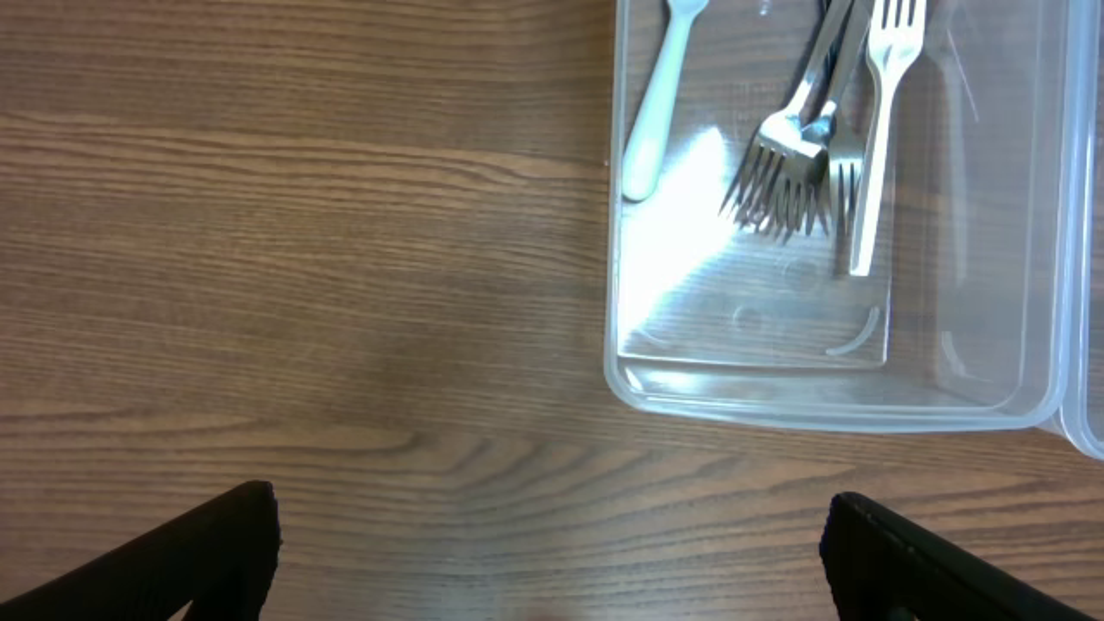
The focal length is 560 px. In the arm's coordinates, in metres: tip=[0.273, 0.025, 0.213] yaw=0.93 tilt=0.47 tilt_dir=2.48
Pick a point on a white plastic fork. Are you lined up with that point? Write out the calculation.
White plastic fork: pixel (894, 40)
Where the gripper would land: (547, 379)
Gap right in the image ≈ 0.189 m
Gap up in the image ≈ 0.190 m
Image right, in the arm's axes = (cos(yaw), sin(yaw)) = (cos(0.93), sin(0.93)) = (0.598, 0.802)
Image up, in the arm's axes = (-sin(yaw), cos(yaw)) = (-0.802, 0.598)
Move = gap right * image right + gap up * image up = 0.189 * (0.598, 0.802) + 0.190 * (-0.802, 0.598) = (-0.039, 0.265) m
Goal = tip + move = (0.273, 0.025) + (-0.039, 0.265) = (0.234, 0.290) m
Distance to move = sqrt((-0.039)^2 + 0.265^2) = 0.268 m
Lined up (within 0.02 m)? 0.268 >= 0.02, so no
